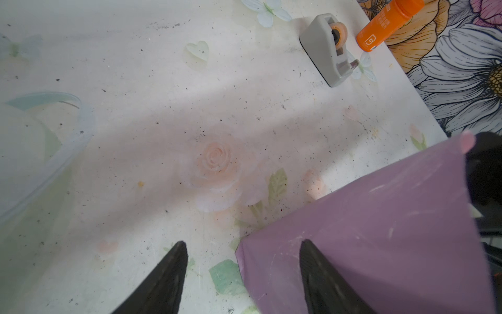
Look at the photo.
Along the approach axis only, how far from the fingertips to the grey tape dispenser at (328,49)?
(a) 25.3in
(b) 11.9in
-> (b)
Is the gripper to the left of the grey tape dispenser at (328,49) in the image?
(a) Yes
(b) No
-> (a)
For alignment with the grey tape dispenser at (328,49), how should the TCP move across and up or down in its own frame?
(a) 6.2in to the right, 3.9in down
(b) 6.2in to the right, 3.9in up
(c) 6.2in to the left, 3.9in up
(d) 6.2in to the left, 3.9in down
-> (b)
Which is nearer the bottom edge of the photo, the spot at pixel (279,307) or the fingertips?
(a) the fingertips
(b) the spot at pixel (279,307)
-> (b)
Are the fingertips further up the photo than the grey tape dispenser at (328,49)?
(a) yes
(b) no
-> (b)
